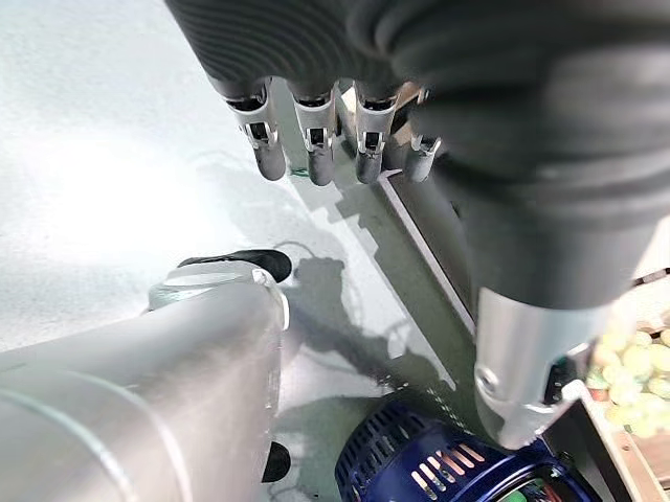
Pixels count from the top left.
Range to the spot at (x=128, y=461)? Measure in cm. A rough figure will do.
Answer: It's roughly 7 centimeters from the lens.
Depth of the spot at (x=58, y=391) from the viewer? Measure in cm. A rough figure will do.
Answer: That's 8 centimeters.
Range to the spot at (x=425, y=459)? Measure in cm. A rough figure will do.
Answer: Around 46 centimeters.
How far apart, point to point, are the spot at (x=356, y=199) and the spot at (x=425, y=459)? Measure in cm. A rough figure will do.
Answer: Looks like 48 centimeters.
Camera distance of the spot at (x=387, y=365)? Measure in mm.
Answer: The camera is 694 millimeters from the spot at (x=387, y=365).
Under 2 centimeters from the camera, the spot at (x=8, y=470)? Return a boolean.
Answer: False
